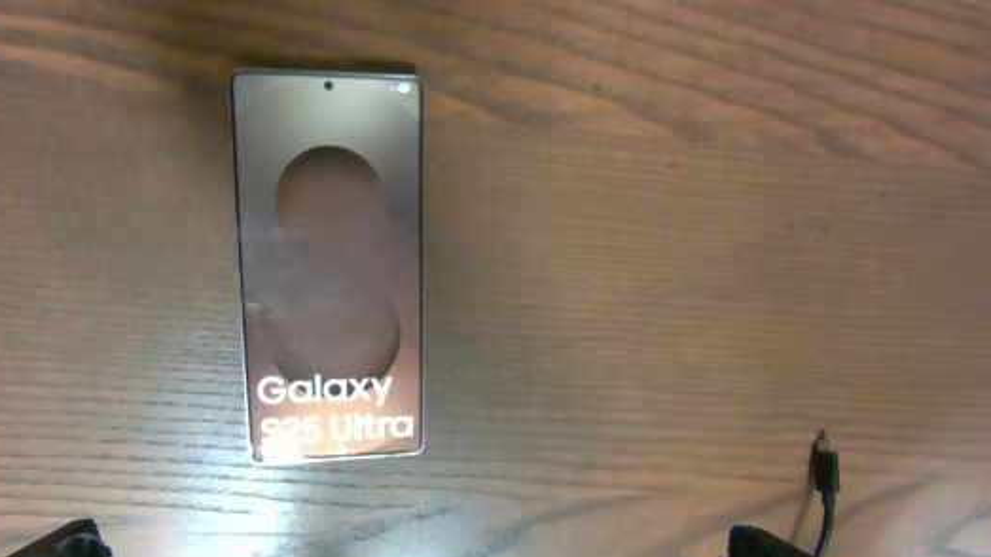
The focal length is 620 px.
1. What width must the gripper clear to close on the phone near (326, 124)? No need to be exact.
8 centimeters.
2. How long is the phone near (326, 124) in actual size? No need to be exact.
16 centimeters.
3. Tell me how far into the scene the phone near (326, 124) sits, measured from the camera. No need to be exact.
25 centimeters.
